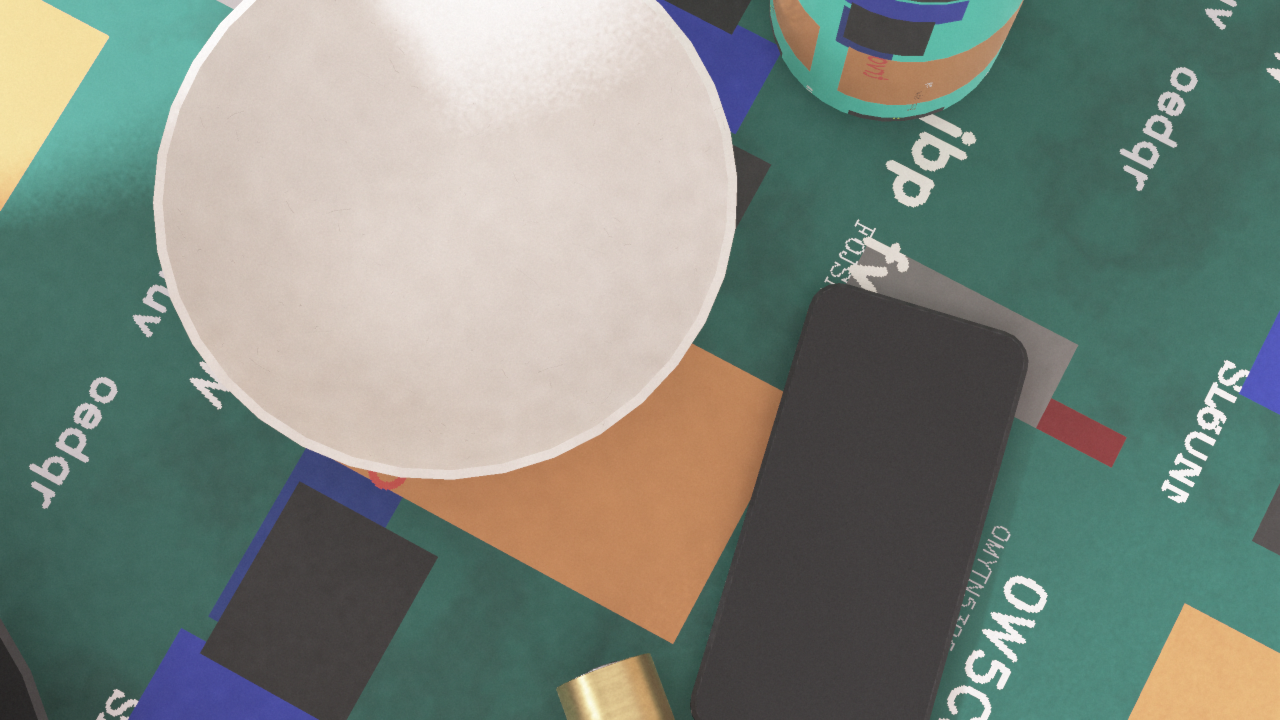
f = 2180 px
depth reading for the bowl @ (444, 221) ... 29.9 inches.
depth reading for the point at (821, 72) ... 29.2 inches.
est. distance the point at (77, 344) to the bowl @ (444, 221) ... 5.3 inches.
